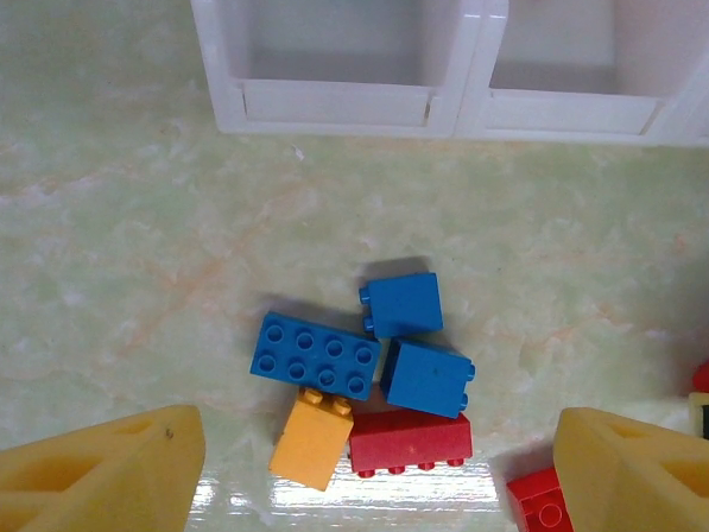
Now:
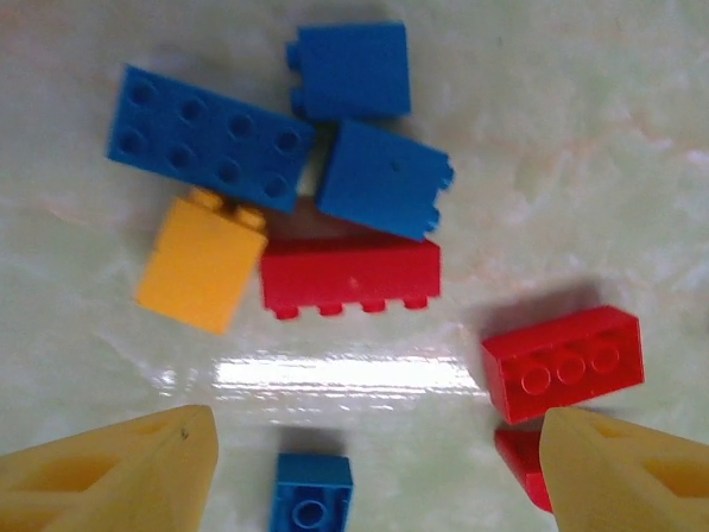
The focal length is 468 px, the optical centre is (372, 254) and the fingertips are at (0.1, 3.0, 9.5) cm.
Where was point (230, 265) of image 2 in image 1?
[330, 443]
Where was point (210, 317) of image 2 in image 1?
[317, 480]
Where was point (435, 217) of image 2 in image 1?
[465, 400]
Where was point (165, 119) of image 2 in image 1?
[287, 347]
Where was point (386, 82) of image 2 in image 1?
[426, 311]
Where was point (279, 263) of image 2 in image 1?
[362, 439]
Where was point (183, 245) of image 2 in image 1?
[299, 430]
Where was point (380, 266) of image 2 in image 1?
[430, 438]
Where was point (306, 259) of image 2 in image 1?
[380, 437]
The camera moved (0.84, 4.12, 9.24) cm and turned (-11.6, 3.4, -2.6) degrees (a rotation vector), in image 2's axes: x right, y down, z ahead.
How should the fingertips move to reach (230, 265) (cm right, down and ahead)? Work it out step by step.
Match in image 1: (330, 443)
Lens distortion: small
With the camera's turn undone = (330, 443) rotated by (11.6, -3.4, 2.6) degrees = (299, 338)
Shift in y = 338 - 265 = 73 px
Pixels from centre = 338 - 254 = 84 px
Depth = (focal length · move down - pixels from centre · move ahead) / shift = (468 · 4.12 - 84 · 9.24) / 73 = (1928.16 - 776.16) / 73 = 1152 / 73 = 15.8 cm
Right of the camera = (x - centre x) · depth / focal length = (230 - 372) · 15.8 / 468 = -4.8 cm
Down from the camera = (y - centre y) · depth / focal length = (265 - 254) · 15.8 / 468 = 0.4 cm
From the fingertips = (right, down, depth) - fingertips = (-4.8, 0.4, 15.8) - (0.1, 3.0, 9.5) = (-4.9, -2.6, 6.3) cm
Is that point where the fingertips would close? no
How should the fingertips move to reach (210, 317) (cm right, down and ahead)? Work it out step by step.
Match in image 1: (317, 480)
Lens distortion: small
With the camera's turn undone = (317, 480) rotated by (11.6, -3.4, 2.6) degrees = (286, 371)
Shift in x = 286 - 210 = 76 px
Pixels from centre = 286 - 372 = -86 px
Depth = (focal length · move right - pixels from centre · move ahead) / shift = (468 · 0.84 - (-86) · 9.24) / 76 = (393.12 - (-794.64)) / 76 = 1187.76 / 76 = 15.6 cm
Right of the camera = (x - centre x) · depth / focal length = (210 - 372) · 15.6 / 468 = -5.4 cm
Down from the camera = (y - centre y) · depth / focal length = (317 - 254) · 15.6 / 468 = 2.1 cm
From the fingertips = (right, down, depth) - fingertips = (-5.4, 2.1, 15.6) - (0.1, 3.0, 9.5) = (-5.5, -0.9, 6.1) cm
Is that point where the fingertips would close? no
